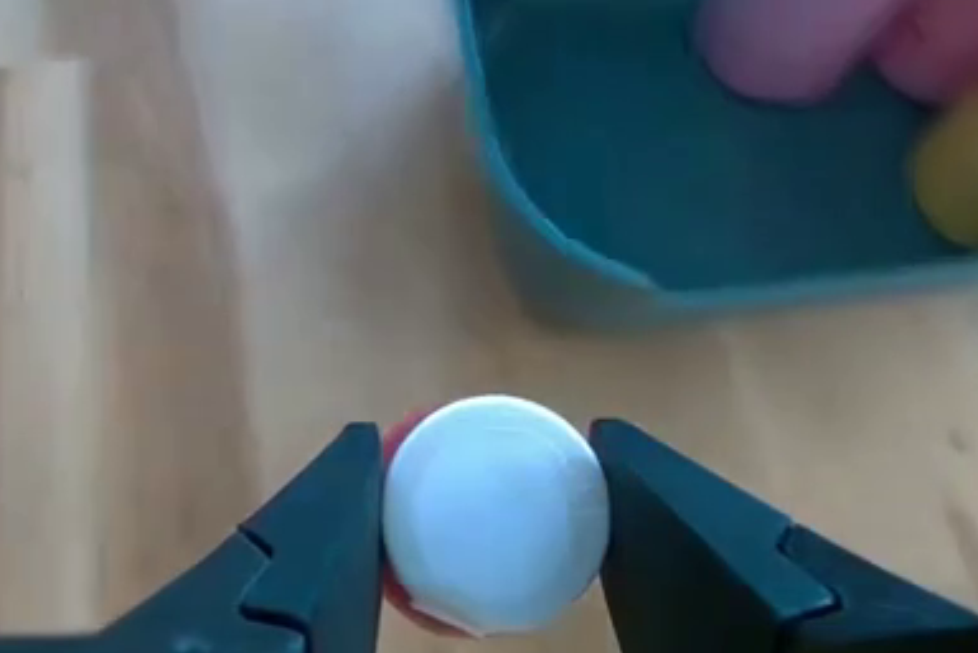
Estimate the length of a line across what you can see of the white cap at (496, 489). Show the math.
Physical size ≈ 2.6 cm
Opposite edges: (496, 397), (496, 631)
Size in pixels = 631 - 397 = 234 px
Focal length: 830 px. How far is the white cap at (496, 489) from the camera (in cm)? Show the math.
Depth = focal length · physical size / size in pixels = 830 · 2.6 / 234 = 9.2 cm
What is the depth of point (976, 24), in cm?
21.3
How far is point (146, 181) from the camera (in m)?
0.247
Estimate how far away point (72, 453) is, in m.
0.221
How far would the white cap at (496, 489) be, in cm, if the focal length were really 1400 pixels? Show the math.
Depth = focal length · physical size / size in pixels = 1400 · 2.6 / 234 = 15.6 cm
